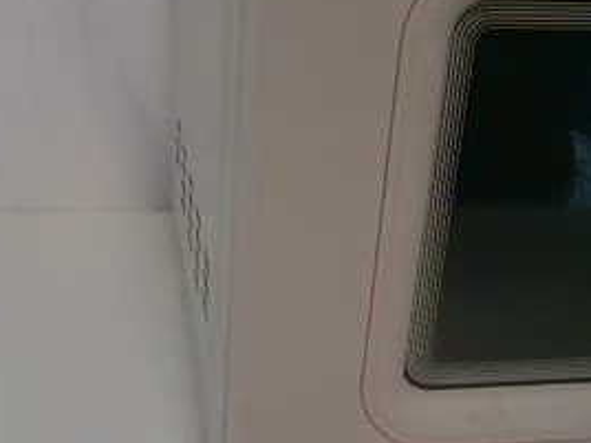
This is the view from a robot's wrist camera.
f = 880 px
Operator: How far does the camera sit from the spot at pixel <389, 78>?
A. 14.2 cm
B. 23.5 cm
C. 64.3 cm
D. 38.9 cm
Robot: B
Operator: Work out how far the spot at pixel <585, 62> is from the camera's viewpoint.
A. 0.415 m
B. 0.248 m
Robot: B
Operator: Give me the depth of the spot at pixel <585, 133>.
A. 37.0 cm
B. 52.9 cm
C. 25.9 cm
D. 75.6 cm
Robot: C
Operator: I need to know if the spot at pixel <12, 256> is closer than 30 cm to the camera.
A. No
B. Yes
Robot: A
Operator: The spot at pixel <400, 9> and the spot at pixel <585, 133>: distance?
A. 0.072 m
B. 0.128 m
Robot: A
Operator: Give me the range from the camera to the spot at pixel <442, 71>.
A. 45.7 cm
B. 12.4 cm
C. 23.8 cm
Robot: C
